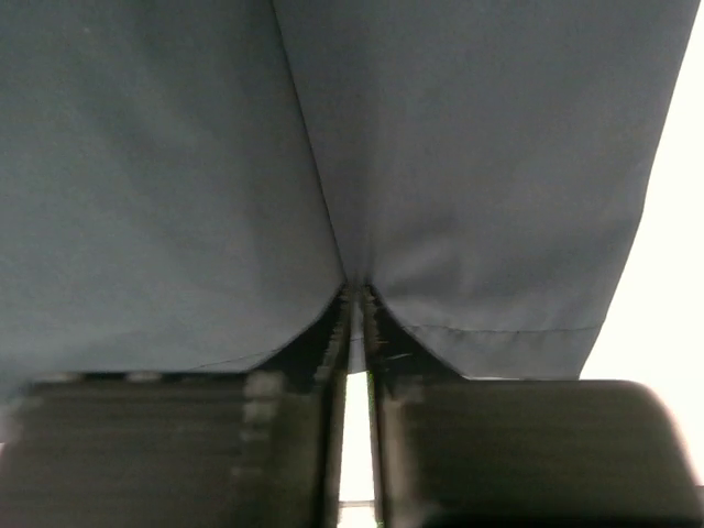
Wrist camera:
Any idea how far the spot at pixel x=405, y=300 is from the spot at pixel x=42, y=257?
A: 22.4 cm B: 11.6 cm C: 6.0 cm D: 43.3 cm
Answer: B
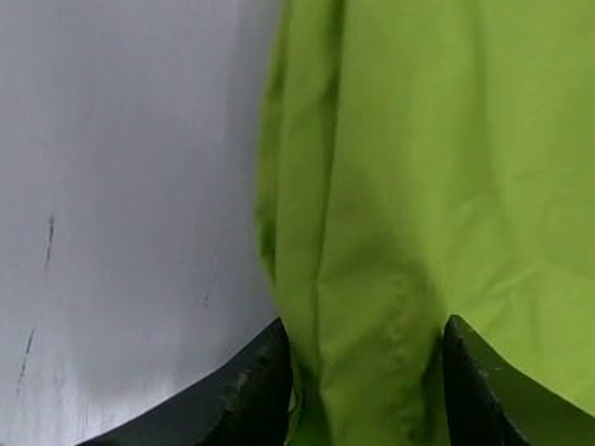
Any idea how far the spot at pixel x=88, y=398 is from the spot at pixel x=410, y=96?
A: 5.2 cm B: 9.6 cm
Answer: B
